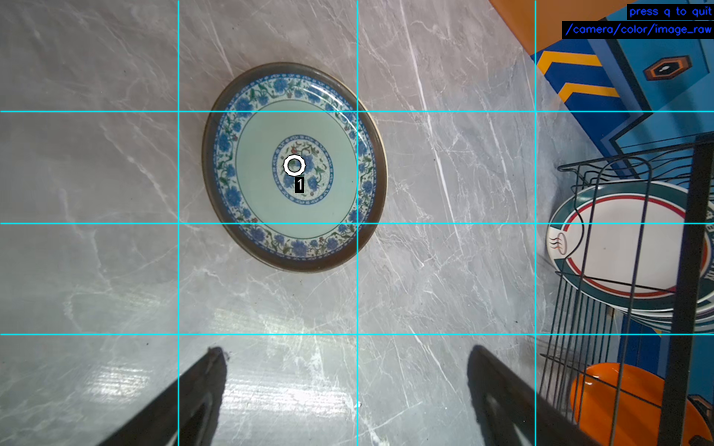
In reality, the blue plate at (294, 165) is 6.0 inches wide.
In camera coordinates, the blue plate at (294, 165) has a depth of 8.1 inches.
